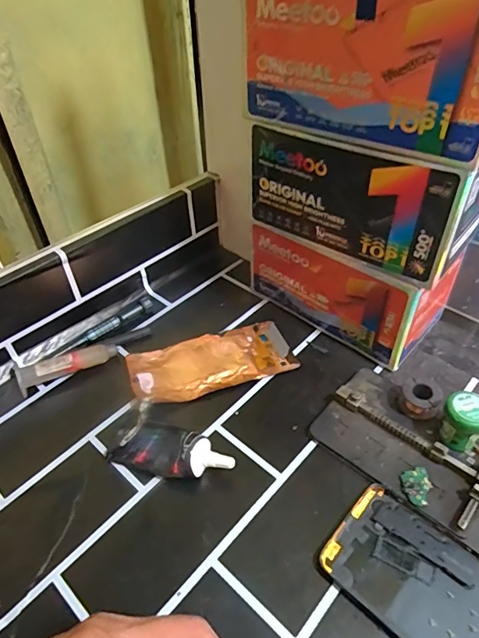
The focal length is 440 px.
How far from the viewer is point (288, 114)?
32.0cm

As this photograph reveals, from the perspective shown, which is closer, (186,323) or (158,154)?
(186,323)

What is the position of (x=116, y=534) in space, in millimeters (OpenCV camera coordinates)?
(-86, 150, 310)

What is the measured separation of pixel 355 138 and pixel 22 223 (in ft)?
2.188

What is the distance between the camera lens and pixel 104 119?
0.791 meters

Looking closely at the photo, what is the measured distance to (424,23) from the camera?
0.787ft

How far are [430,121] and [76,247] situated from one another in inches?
12.15

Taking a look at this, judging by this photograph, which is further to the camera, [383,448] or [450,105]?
[383,448]

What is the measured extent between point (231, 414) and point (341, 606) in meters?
0.158

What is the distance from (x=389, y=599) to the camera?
275mm

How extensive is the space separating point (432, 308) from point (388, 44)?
228 millimetres

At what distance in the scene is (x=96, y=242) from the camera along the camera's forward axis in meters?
0.426

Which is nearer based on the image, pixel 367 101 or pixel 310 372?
pixel 367 101

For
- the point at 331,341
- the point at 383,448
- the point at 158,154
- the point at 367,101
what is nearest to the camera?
the point at 367,101

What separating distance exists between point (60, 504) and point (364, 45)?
0.369 metres

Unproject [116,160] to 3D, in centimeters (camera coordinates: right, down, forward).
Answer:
(-23.8, -30.7, 86.0)

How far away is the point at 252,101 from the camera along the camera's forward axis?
33.2 cm

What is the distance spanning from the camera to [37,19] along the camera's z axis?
26.38 inches

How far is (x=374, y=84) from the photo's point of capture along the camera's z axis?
10.76 inches

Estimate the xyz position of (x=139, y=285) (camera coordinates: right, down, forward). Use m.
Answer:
(-0.109, -0.037, 0.485)

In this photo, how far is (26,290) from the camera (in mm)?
392

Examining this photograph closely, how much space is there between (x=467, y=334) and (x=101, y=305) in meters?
0.370

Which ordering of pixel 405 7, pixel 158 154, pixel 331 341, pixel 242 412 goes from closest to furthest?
pixel 405 7, pixel 242 412, pixel 331 341, pixel 158 154
